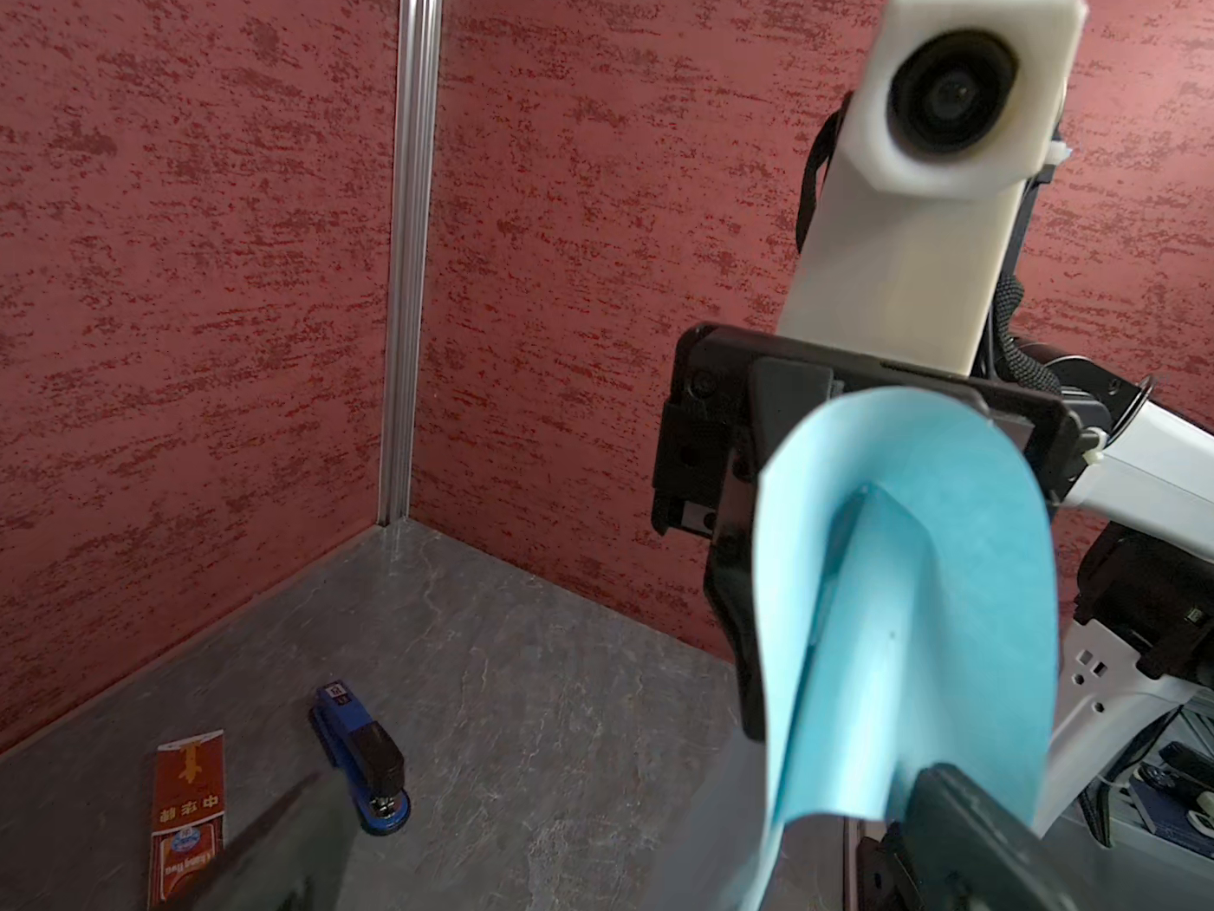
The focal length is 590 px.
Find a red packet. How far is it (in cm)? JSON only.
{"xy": [188, 781], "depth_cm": 49.7}
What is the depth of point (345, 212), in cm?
69.8
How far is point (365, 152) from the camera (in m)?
0.70
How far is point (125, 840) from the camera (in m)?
0.46
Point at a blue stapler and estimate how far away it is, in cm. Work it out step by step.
Position in the image: (361, 748)
Opposite edges: (328, 683), (400, 827)
Apparent size = sqrt((400 - 328)^2 + (827 - 683)^2) = 161 px
Actual size ≈ 15.1 cm
Distance = focal length * actual size / apparent size = 590 * 15.1 / 161 = 55.3 cm
